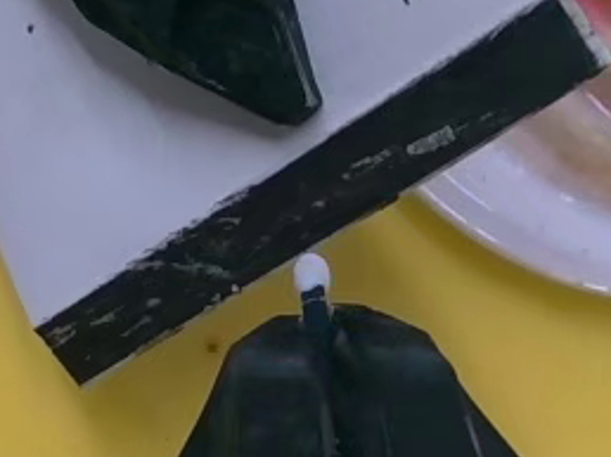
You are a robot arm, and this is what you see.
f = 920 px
physical length of the black striking strip at (x=534, y=60): 83 mm.
the black striking strip at (x=534, y=60) real width: 11 mm.
